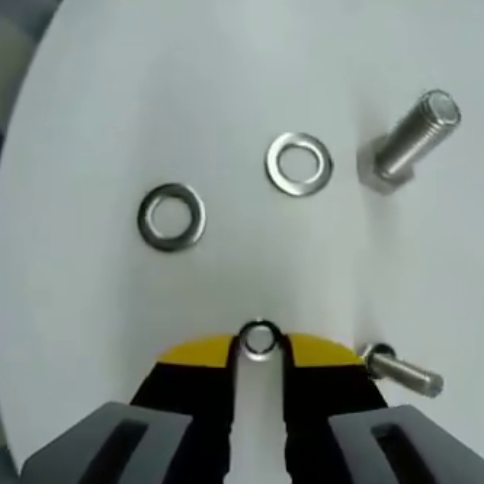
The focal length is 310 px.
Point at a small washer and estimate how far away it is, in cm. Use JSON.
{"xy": [303, 141], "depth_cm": 16.5}
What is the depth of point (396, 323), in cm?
13.8
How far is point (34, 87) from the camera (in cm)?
17.8
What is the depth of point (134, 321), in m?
0.137
